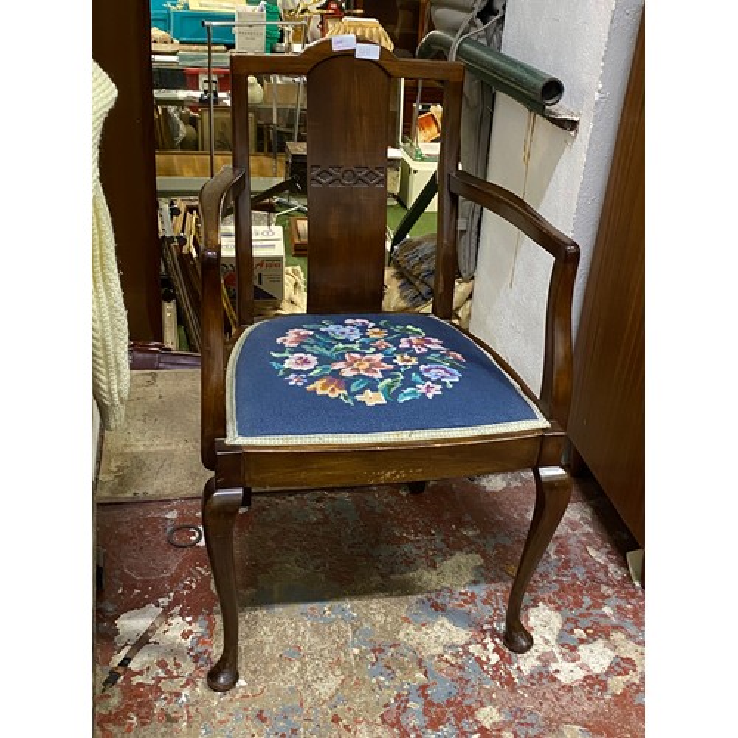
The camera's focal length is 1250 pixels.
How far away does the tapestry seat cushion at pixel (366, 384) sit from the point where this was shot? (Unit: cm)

The estimated depth of the tapestry seat cushion at pixel (366, 384) from the camera is 208.5 centimeters.

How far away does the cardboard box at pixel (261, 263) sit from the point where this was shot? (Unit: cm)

The estimated depth of the cardboard box at pixel (261, 263) from the camera is 344.6 centimeters.

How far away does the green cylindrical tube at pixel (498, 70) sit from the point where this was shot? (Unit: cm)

The estimated depth of the green cylindrical tube at pixel (498, 70) from the camera is 261.8 centimeters.

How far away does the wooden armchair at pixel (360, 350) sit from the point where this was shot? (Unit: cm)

The estimated depth of the wooden armchair at pixel (360, 350) from the camera is 218.9 centimeters.

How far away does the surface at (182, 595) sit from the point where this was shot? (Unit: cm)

The estimated depth of the surface at (182, 595) from the camera is 230.4 centimeters.

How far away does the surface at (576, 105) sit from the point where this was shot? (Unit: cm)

The estimated depth of the surface at (576, 105) from the camera is 249.9 centimeters.

